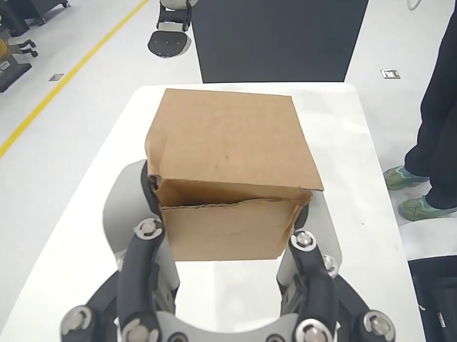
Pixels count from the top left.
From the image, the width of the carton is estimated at 7.3 cm.
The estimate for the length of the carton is 10.3 cm.
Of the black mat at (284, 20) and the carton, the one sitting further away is the black mat.
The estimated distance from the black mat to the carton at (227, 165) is 111.4 cm.
